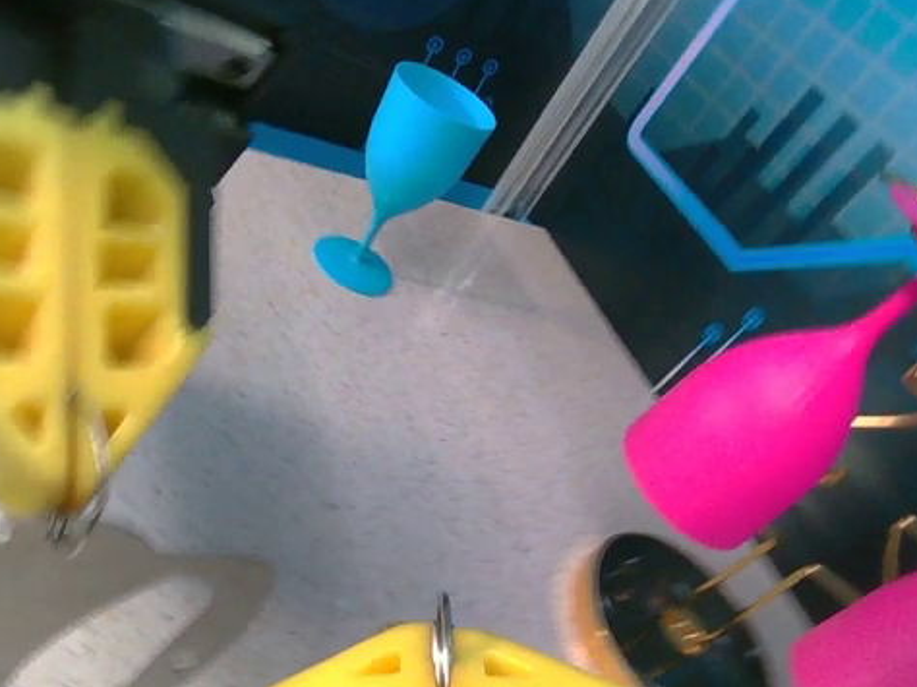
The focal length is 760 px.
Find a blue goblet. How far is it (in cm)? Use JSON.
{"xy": [430, 126], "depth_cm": 52.8}
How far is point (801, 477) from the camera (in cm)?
34.1
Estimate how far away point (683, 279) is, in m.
0.756
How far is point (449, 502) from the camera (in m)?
0.513
